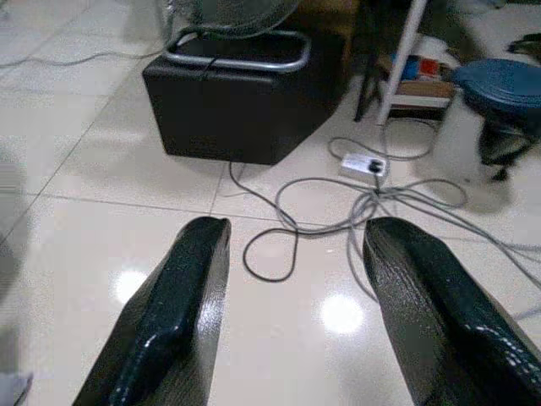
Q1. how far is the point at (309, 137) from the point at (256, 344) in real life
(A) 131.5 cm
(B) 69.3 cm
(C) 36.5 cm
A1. B

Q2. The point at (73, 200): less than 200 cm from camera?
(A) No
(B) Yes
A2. B

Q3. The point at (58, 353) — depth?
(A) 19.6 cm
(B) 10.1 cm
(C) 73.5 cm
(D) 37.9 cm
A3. C

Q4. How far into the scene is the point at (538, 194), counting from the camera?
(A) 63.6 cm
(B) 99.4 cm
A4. B

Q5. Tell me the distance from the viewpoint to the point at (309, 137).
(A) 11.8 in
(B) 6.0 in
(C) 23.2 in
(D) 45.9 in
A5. D

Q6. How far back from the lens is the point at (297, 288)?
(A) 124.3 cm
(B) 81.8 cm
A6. B

